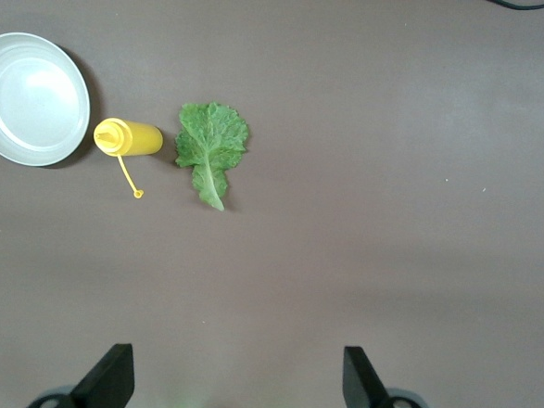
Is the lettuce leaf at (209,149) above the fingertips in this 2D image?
yes

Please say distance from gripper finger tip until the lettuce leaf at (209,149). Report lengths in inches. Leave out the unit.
18

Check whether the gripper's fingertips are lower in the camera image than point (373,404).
no

